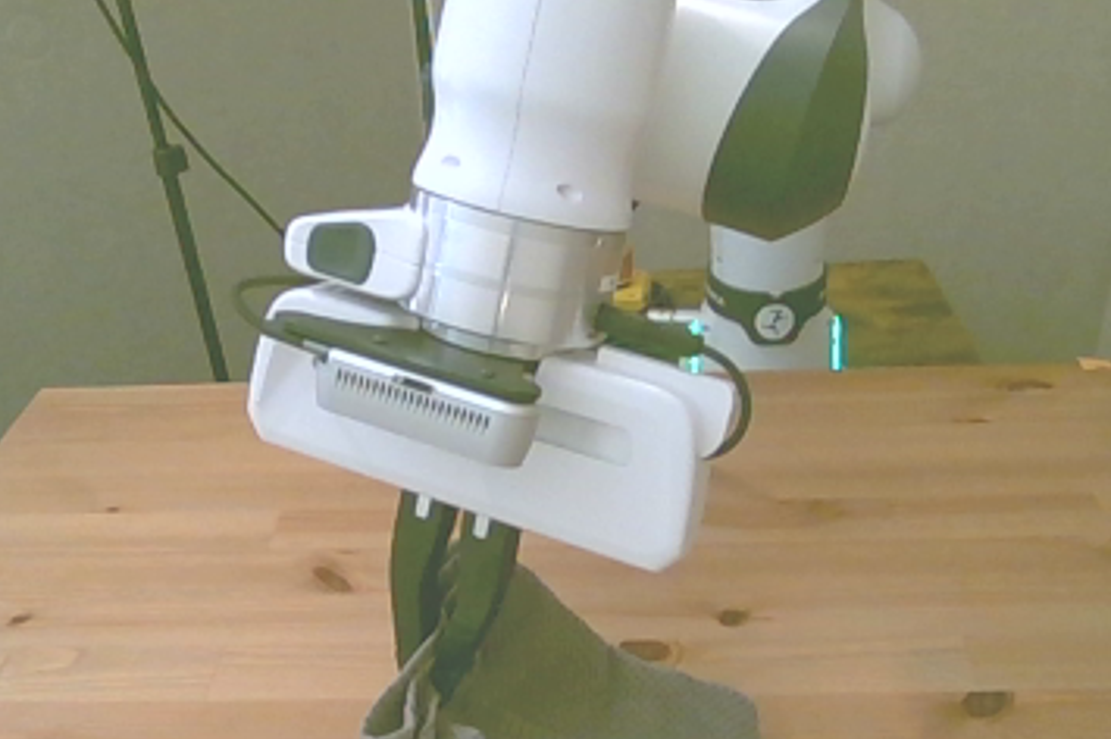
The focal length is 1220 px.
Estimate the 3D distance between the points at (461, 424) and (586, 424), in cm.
5.3
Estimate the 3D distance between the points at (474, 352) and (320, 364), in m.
0.078
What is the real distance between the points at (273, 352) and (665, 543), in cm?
18.4
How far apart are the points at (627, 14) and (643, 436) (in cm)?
15.4
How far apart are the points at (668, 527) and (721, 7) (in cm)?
22.0
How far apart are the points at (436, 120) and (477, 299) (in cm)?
6.9
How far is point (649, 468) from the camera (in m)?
0.475
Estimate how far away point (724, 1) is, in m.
0.516
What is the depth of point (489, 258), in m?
0.450
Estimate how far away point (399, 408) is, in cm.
50.5
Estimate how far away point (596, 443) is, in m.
0.483
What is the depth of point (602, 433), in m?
0.481
